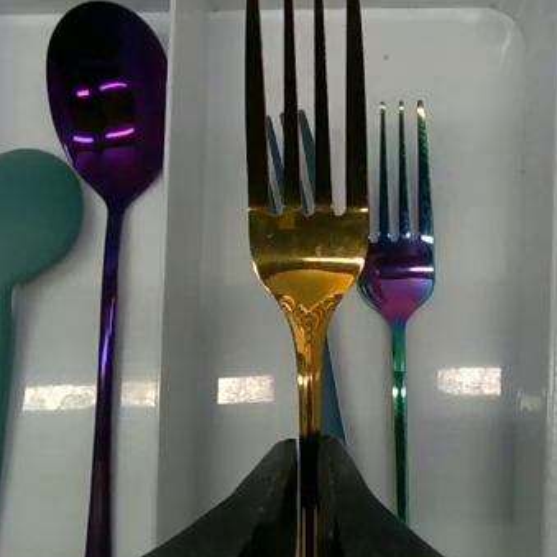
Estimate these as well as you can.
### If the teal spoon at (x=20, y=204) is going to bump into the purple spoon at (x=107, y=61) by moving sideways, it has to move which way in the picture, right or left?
right

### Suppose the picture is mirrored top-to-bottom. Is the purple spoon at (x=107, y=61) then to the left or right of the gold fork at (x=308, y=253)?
left

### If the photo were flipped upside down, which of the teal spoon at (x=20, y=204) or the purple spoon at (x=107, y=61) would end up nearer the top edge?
the teal spoon

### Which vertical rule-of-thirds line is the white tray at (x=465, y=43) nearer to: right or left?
right

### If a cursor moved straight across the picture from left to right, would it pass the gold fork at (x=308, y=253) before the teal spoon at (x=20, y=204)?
no

